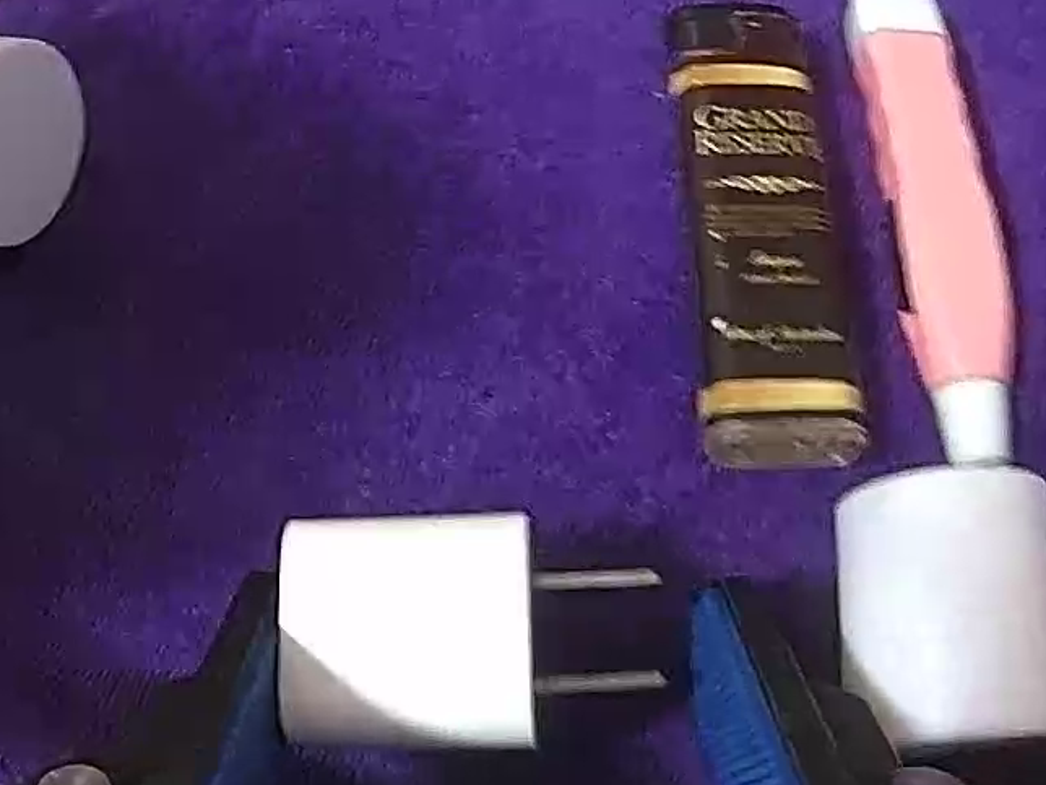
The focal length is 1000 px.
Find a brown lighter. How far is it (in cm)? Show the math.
Location: (767, 233)
Edges: (691, 243), (839, 229)
Apparent size = sqrt((839 - 691)^2 + (243 - 229)^2) = 149 px
Physical size ≈ 2.2 cm
Distance from the camera = focal length * physical size / apparent size = 1000 * 2.2 / 149 = 14.8 cm
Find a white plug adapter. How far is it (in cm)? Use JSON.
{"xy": [410, 631], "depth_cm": 10.5}
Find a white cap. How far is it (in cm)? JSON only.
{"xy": [954, 623], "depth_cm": 9.9}
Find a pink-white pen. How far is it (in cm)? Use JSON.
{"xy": [937, 200], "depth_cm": 14.0}
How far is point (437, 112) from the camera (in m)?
0.169
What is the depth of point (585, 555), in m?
0.134
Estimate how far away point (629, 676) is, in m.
0.118
